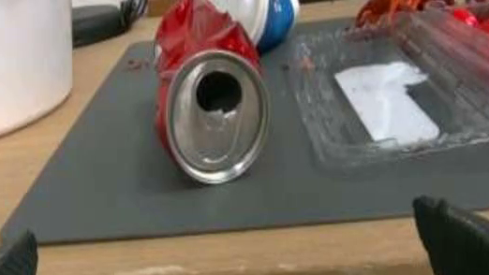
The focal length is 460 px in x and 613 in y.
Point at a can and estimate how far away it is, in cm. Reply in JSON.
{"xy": [211, 121], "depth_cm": 23.9}
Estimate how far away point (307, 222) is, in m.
0.210
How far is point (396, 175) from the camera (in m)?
0.227
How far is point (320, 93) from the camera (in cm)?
32.0
